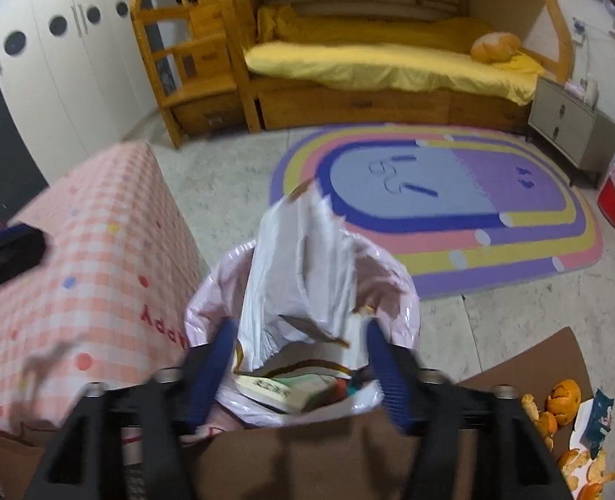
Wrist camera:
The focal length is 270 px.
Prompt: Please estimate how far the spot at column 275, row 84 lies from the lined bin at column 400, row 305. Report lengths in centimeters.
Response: 111.5 cm

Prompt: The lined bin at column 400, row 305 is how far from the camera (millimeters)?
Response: 289 mm

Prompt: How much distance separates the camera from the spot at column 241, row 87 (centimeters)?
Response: 103.1 cm

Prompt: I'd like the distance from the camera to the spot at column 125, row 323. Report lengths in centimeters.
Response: 18.4 cm

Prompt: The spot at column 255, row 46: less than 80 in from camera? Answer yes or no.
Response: Yes

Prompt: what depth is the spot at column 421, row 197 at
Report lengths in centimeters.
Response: 80.8 cm

